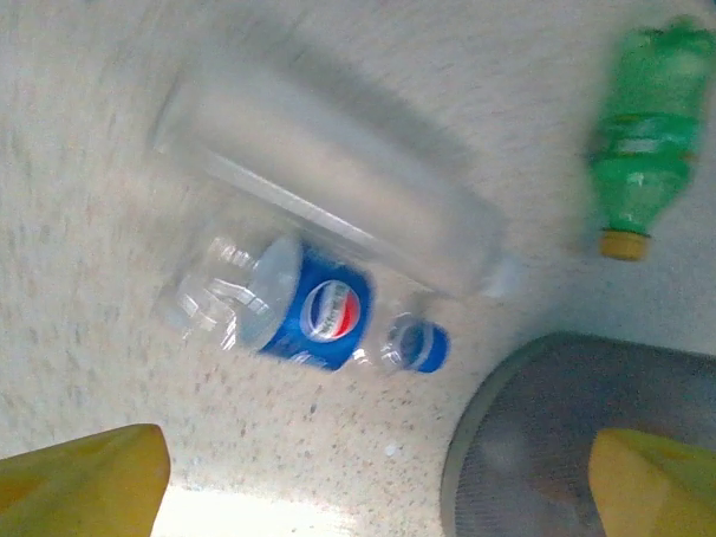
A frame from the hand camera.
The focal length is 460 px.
L/R of the green bottle w.r.t. gripper = Right.
end effector to the green bottle axial = 245 millimetres.
Up or down in image to aim the jaws at the green bottle = Up.
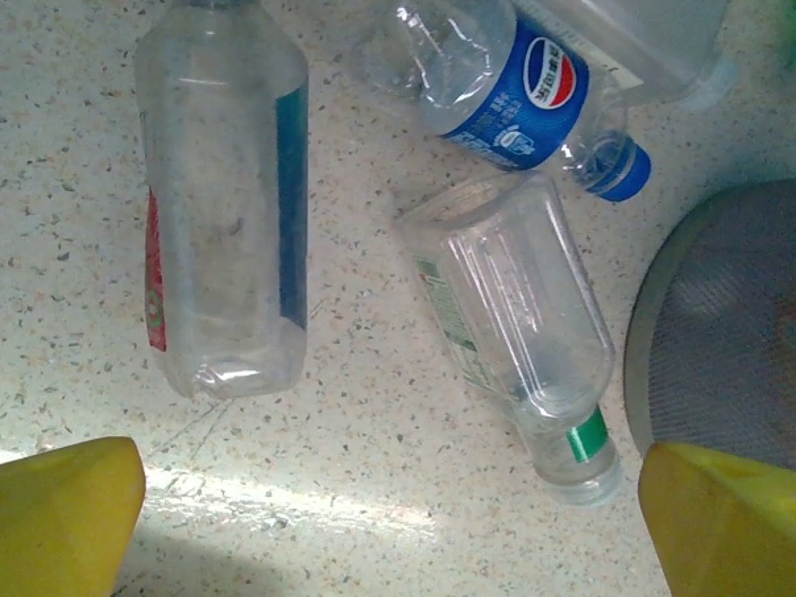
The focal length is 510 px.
L/R of the bin @ (x=725, y=320) w.r.t. gripper = Right.
end effector to the bin @ (x=725, y=320) axial = 152 millimetres.
